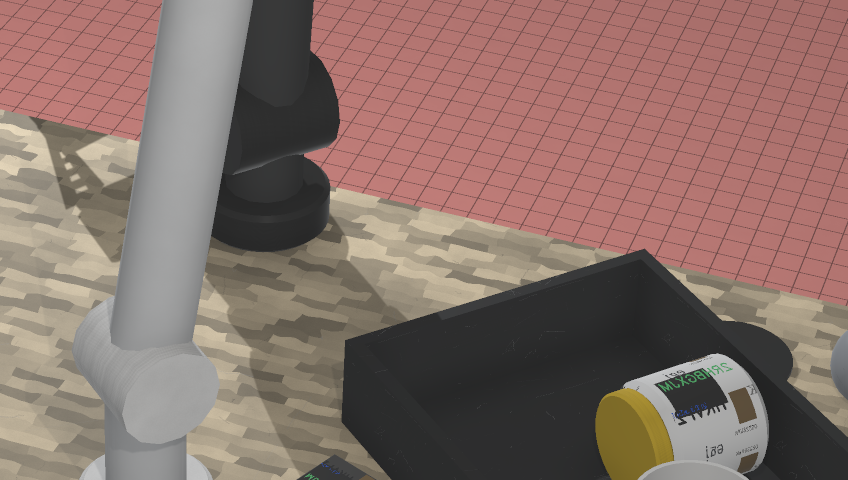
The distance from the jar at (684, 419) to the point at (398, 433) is 0.20 m.
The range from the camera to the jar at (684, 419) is 1.99 m.
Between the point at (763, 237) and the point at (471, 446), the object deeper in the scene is the point at (763, 237).
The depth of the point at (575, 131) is 4.02 m.
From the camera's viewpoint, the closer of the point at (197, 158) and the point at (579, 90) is the point at (197, 158).
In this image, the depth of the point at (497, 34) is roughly 4.22 m.
